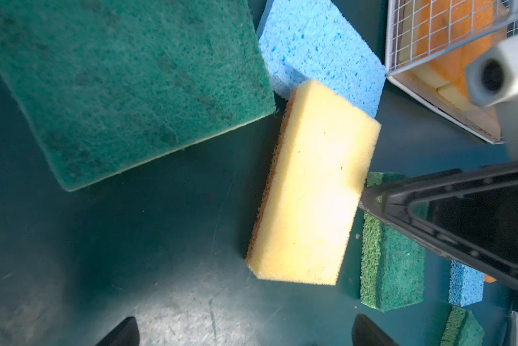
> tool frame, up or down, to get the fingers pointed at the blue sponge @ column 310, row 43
up
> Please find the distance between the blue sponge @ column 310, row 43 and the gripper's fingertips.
157 mm
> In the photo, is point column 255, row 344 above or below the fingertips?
below
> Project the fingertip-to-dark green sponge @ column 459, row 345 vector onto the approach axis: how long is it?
101 mm
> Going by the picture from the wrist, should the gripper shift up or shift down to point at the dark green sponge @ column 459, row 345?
down
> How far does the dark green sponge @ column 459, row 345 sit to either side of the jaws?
right: 267 mm
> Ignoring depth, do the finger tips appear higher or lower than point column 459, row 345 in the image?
higher
